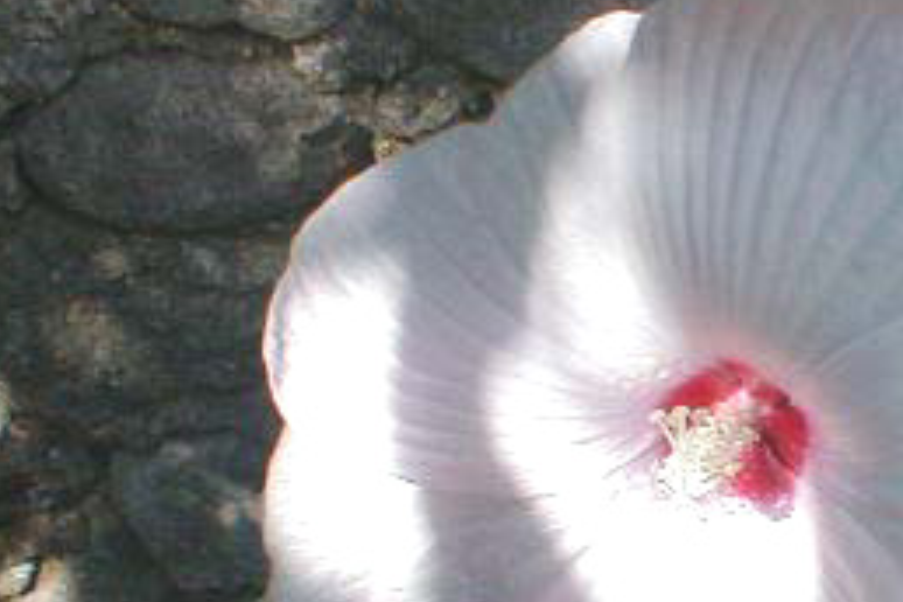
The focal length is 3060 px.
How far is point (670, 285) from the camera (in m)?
0.608
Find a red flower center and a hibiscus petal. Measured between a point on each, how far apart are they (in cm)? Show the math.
Red flower center: pixel (729, 439), depth ≈ 62.7 cm
Hibiscus petal: pixel (852, 152), depth ≈ 58.8 cm
Offset in the image plane ≈ 6.0 cm
Depth offset = 62.7 - 58.8 = 3.9 cm
Straight-line distance = √(offset in the image plane² + depth offset²) = √(6.0² + 3.9²) = 7.2 cm
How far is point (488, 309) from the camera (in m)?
0.609
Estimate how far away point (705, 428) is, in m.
0.628
